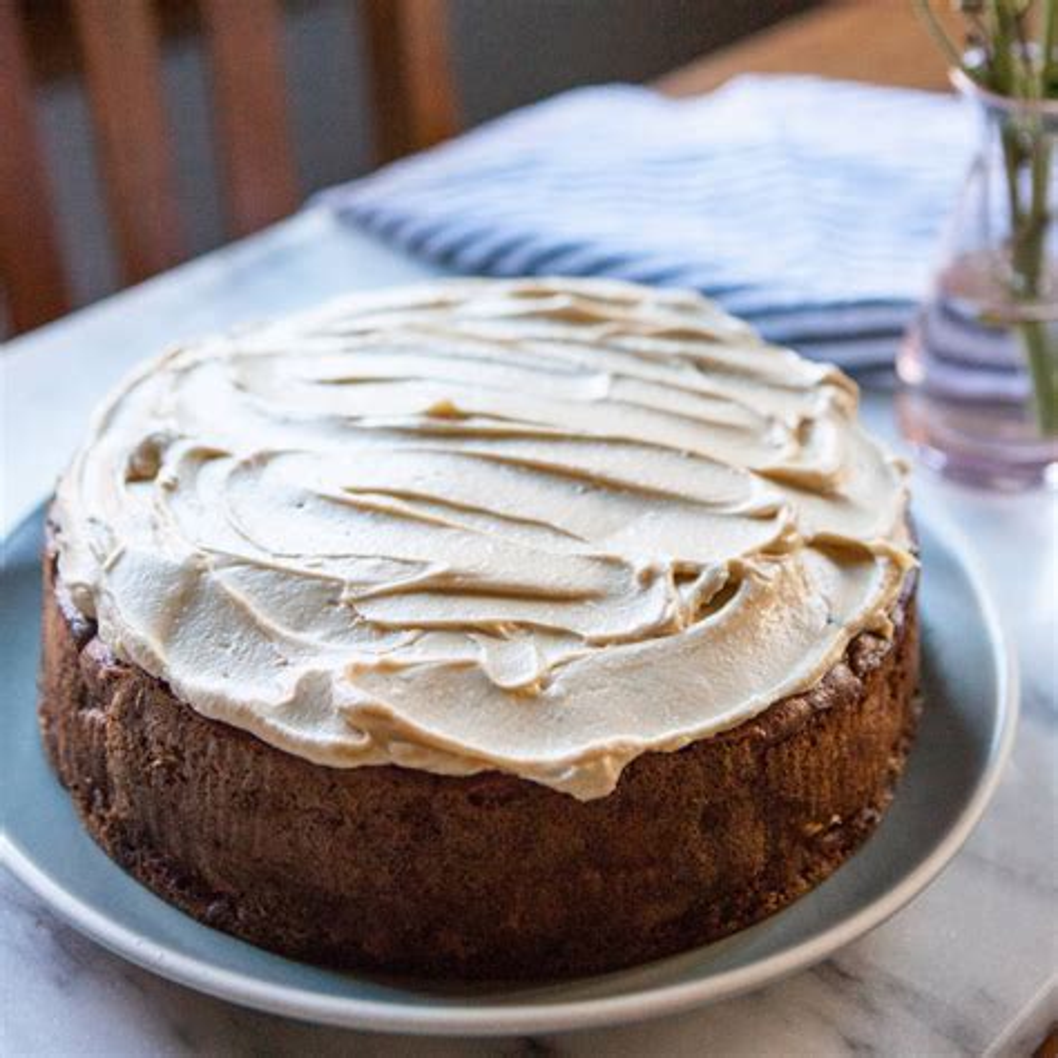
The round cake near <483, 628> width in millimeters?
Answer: About 226 millimeters.
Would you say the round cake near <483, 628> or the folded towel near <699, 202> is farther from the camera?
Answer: The folded towel.
